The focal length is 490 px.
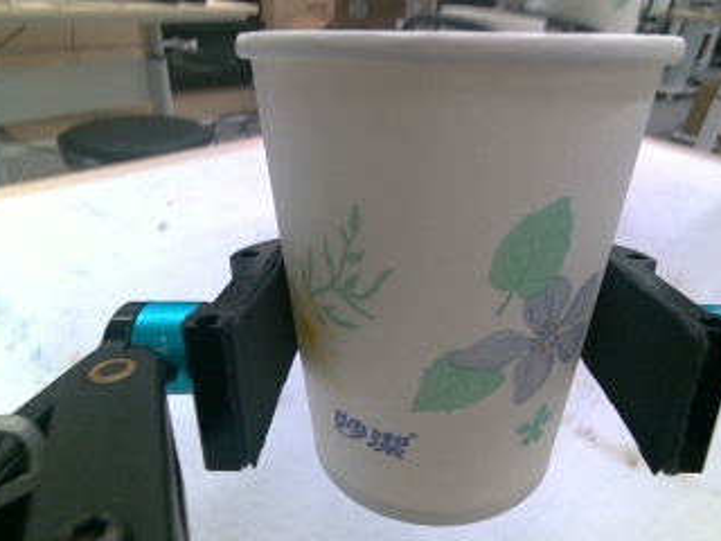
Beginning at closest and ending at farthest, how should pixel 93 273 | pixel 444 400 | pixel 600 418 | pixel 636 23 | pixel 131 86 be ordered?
pixel 444 400 < pixel 600 418 < pixel 93 273 < pixel 636 23 < pixel 131 86

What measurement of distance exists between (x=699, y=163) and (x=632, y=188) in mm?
153

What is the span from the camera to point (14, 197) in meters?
0.323

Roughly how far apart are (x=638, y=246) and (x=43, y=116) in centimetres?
187.9

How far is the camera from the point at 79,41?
1623 millimetres

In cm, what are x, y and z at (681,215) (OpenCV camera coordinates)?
(26.5, -4.6, 38.5)

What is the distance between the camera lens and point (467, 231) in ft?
0.204

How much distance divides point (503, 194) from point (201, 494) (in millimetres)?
136

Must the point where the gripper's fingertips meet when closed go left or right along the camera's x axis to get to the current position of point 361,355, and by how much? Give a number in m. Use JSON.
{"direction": "left", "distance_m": 0.017}

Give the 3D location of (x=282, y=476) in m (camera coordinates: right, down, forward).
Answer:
(-0.025, 0.066, 0.158)

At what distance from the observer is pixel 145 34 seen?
5.482 ft

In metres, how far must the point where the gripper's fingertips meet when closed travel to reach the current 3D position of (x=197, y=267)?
0.186

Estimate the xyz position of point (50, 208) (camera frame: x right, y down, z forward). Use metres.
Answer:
(-0.193, -0.039, 0.314)

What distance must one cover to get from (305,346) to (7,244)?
0.852ft

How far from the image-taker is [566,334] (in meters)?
0.075

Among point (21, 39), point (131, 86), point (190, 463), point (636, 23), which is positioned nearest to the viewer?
point (190, 463)

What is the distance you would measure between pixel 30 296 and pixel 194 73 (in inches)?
95.14

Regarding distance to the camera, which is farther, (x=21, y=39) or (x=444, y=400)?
(x=21, y=39)

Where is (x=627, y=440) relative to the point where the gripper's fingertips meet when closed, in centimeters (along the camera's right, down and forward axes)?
(8.3, 5.8, 6.6)

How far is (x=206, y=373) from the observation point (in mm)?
72

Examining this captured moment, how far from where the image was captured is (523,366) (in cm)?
7.4

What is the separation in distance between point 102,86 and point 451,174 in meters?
1.967

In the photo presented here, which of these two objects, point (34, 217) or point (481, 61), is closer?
point (481, 61)

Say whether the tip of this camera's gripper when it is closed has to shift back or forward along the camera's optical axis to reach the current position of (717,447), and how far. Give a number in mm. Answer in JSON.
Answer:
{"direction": "forward", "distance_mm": 66}

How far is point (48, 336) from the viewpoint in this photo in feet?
0.688

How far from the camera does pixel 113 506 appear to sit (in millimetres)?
45

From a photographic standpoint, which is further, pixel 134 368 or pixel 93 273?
pixel 93 273
